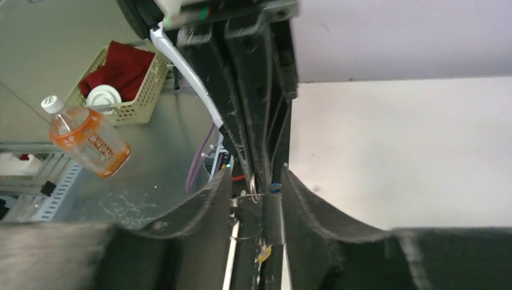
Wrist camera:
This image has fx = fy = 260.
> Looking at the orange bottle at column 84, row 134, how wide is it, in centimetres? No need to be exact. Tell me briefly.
In reality, the orange bottle at column 84, row 134 is 10 cm wide.
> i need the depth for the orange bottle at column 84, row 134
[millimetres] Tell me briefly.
Measured from the camera, the orange bottle at column 84, row 134 is 500 mm away.
